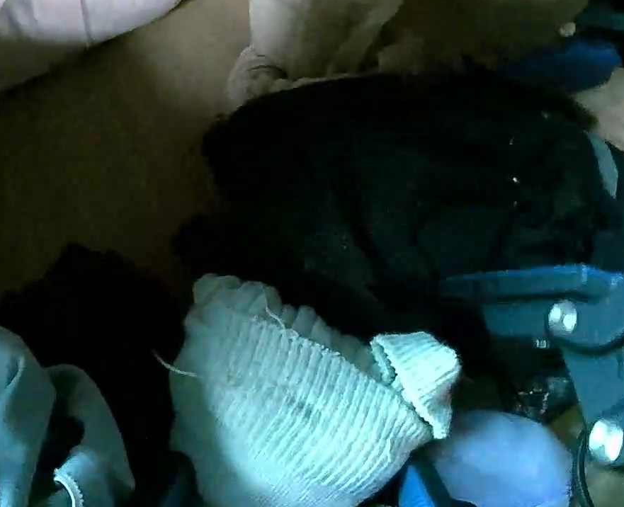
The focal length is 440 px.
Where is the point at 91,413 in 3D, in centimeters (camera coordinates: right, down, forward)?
(-4.6, 3.2, 7.8)

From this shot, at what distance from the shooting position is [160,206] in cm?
19.7

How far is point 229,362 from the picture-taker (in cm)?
9.0

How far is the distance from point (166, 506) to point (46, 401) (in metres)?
0.03

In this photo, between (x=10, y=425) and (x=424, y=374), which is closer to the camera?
(x=10, y=425)

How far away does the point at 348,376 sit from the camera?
0.280ft

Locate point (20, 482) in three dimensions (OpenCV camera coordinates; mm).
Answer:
(-53, 38, 57)

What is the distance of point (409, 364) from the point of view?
90mm

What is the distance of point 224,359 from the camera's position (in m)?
0.09

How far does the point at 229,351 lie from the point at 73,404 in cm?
3.7

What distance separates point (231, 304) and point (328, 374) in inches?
1.11

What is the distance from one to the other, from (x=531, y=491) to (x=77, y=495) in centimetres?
12.0

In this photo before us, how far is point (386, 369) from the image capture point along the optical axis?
0.300 ft

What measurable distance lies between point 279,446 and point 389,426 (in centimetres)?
2.3

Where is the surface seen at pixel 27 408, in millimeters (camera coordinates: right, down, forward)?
(-54, 27, 66)

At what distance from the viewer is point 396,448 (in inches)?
3.25

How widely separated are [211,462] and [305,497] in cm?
2.3

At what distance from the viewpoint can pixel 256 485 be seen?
82 millimetres

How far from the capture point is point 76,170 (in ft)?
0.65
